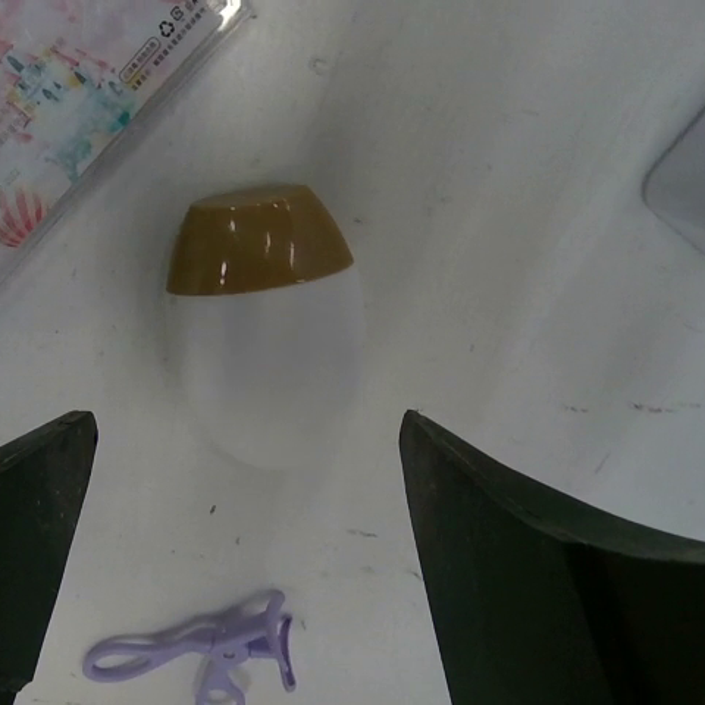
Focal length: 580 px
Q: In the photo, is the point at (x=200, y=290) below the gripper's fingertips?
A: no
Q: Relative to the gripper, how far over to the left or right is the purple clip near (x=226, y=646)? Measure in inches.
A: 0.5 in left
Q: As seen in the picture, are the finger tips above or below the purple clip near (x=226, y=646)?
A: above
